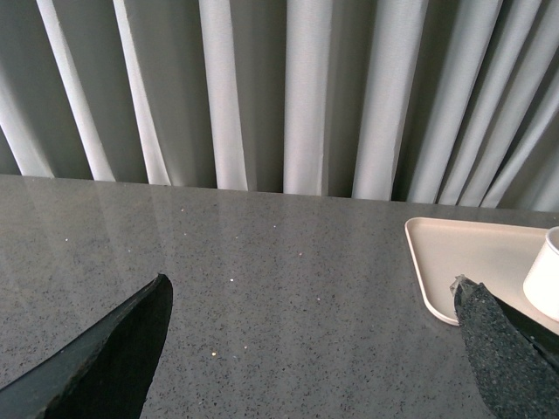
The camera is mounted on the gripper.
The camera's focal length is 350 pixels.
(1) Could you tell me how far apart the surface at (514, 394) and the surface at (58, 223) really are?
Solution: 64.4 cm
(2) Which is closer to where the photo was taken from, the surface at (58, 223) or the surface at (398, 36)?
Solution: the surface at (398, 36)
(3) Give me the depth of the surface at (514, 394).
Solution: 7.6 cm
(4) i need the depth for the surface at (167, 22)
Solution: 53.1 cm
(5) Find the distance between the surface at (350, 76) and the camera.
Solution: 56.4 cm
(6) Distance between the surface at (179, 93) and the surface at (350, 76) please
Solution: 29.0 cm
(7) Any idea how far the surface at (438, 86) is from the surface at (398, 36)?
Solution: 10.8 cm
